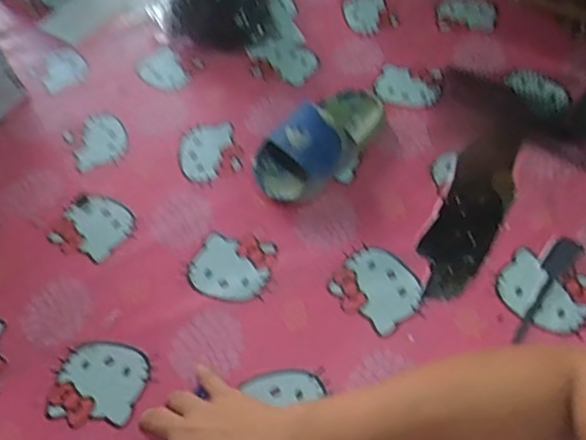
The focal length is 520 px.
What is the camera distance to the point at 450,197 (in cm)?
55.2

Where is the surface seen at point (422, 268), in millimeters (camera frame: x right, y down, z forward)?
(124, 46, 503)

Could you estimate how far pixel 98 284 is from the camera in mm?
513

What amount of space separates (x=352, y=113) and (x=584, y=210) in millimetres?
263

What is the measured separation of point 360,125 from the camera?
597 mm

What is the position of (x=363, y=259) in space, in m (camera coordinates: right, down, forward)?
(0.069, 0.038, 0.512)

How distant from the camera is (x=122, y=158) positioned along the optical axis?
601 mm

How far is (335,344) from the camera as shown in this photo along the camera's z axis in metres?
0.470

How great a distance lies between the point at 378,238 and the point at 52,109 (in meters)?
0.439

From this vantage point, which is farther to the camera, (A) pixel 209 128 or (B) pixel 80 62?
(B) pixel 80 62

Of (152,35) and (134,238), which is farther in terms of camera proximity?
(152,35)

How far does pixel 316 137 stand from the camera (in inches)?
21.24

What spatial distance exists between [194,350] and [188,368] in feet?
0.055

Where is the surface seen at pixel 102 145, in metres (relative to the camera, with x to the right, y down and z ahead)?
(-0.227, -0.088, 0.612)

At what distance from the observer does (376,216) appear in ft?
1.775

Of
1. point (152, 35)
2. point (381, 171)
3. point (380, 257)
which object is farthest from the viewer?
point (152, 35)

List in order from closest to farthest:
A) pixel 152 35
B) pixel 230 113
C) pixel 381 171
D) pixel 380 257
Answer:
pixel 380 257
pixel 381 171
pixel 230 113
pixel 152 35

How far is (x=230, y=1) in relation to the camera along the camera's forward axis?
0.639m

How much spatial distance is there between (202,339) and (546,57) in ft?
1.861

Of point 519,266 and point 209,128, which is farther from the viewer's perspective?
point 209,128

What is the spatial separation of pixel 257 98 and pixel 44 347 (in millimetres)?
369

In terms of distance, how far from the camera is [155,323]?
48.8 centimetres

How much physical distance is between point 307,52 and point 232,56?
10.1 cm
